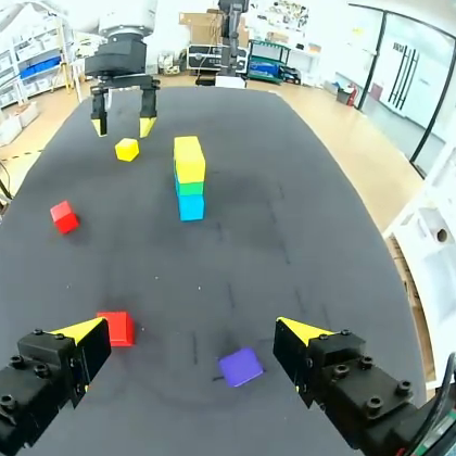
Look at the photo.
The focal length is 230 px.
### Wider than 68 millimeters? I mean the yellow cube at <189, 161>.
no

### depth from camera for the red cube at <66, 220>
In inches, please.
11.0 inches

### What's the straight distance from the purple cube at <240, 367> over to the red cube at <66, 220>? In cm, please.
27.9 centimeters

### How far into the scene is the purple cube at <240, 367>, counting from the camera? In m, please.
0.180 meters

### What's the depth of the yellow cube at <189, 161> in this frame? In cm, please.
24.8 centimeters

